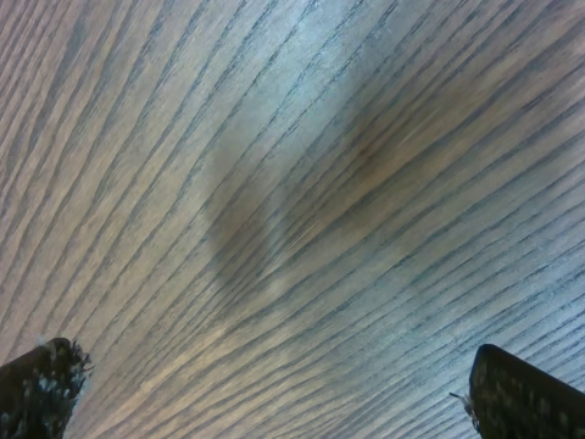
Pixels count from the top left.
Input: In this picture, how far from the camera is the point at (326, 277)?
a. 0.08 metres
b. 0.16 metres
Output: b.
Input: What is the depth value of the point at (132, 215)?
a. 0.34 metres
b. 0.17 metres
Output: b.
Input: Could you estimate how far the point at (155, 218) is from the camera?
a. 0.35 metres
b. 0.17 metres
c. 0.08 metres
Output: b.
Input: Tell me the distance between the camera and the point at (168, 140).
a. 0.24 metres
b. 0.16 metres
Output: b.
Input: Is the point at (1, 146) more distant from the camera than 0.086 metres?
a. Yes
b. No
Output: a.
